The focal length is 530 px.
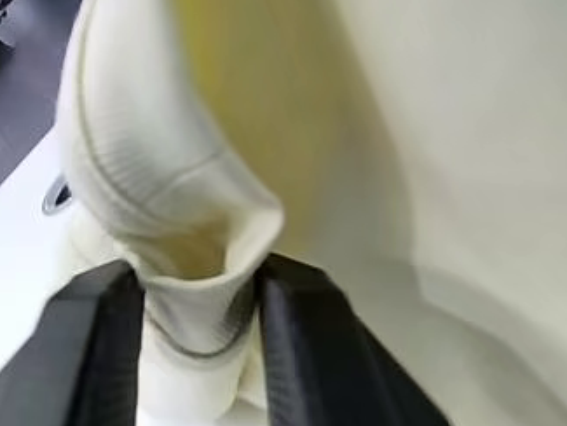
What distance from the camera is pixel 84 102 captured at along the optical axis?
2.95 inches

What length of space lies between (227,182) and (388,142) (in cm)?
3.1

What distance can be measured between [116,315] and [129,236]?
16 millimetres

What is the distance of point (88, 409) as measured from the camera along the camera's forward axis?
0.192 feet

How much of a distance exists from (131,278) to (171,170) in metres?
0.017

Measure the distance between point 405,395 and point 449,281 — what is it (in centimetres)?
3.4

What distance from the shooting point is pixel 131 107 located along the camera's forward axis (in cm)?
7.3

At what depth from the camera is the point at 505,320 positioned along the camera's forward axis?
0.295ft

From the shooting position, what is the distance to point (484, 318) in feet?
0.299

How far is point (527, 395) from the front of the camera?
0.301ft

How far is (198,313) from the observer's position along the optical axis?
86mm

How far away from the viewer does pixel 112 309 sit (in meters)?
0.068

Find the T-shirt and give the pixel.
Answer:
(196, 276)

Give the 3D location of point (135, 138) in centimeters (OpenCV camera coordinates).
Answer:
(-2.1, -1.0, 7.4)

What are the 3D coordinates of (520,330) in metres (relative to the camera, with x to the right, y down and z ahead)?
(0.039, 0.020, 0.089)
